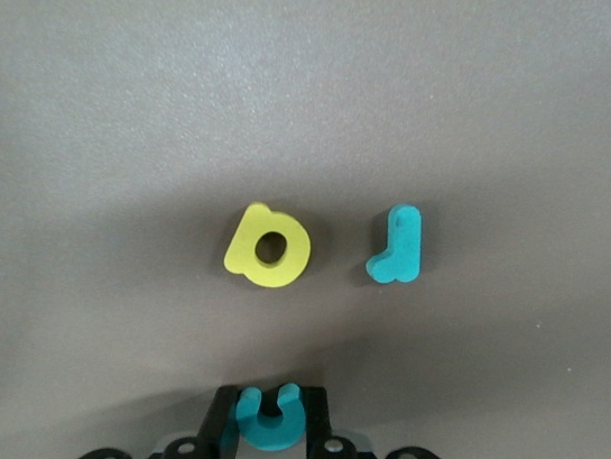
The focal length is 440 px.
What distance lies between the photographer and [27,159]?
0.440 ft

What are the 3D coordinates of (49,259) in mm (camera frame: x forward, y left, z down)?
(139, 83, 10)

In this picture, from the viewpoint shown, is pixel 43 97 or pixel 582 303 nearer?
pixel 43 97

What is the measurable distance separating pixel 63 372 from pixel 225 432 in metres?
0.06

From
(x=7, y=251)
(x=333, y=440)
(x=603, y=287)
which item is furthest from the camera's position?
(x=603, y=287)

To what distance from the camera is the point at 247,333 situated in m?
0.15

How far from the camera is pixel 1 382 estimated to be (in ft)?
0.47

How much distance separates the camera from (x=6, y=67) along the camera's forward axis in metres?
0.13

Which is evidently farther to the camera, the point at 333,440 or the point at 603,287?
the point at 603,287

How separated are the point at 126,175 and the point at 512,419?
0.16 metres

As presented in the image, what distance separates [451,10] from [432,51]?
1.3 cm

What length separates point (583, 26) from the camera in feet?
0.47

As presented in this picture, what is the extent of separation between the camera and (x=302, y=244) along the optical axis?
0.14 meters

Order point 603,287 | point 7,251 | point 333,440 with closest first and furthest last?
point 333,440
point 7,251
point 603,287

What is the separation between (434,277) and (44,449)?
151mm

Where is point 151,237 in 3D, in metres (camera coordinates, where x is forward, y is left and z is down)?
(0.141, 0.050, 0.003)

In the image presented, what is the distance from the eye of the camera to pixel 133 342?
14.5 cm

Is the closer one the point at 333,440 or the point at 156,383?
the point at 333,440

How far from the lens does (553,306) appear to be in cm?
15.7

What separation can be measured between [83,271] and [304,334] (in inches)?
3.03

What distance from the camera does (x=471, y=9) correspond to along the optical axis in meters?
0.14

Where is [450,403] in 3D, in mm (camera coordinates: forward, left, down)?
(159, -54, 65)

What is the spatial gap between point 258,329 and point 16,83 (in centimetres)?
10.8
